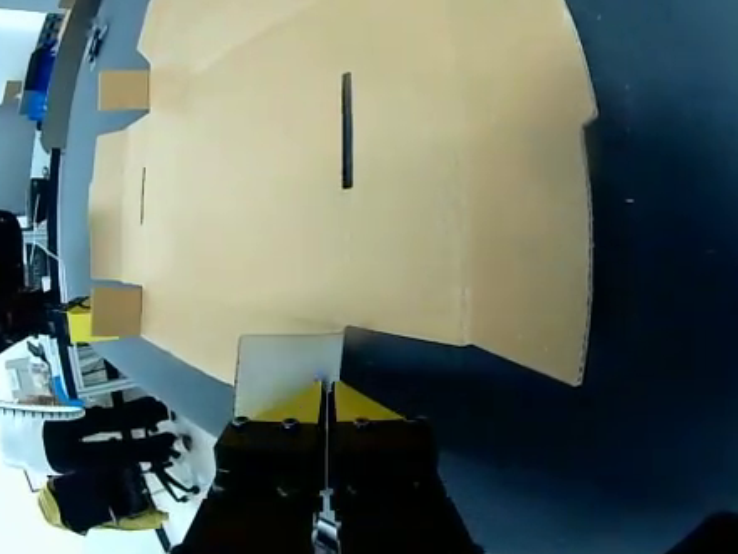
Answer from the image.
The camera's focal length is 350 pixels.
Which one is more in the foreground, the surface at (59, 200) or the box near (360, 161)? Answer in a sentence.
The box near (360, 161) is closer to the camera.
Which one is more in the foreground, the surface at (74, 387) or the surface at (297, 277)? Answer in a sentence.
The surface at (297, 277) is closer to the camera.
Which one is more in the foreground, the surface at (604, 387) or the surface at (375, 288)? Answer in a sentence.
The surface at (604, 387) is closer to the camera.
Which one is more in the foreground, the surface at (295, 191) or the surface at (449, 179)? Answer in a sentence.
The surface at (449, 179) is closer to the camera.
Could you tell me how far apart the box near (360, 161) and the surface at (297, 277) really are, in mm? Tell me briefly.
Approximately 50 millimeters.
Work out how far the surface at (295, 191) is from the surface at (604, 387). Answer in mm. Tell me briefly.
Around 125 millimeters.
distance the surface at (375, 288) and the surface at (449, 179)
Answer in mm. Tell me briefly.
About 41 millimeters apart.
